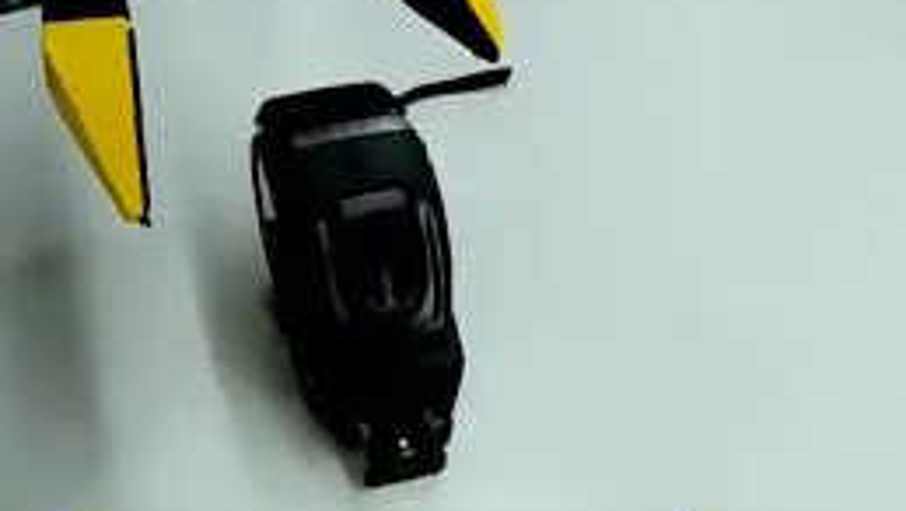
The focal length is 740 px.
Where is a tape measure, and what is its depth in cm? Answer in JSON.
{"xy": [362, 257], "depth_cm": 18.2}
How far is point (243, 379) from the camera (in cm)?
22.9
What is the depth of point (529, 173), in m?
0.32
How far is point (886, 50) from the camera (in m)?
0.47
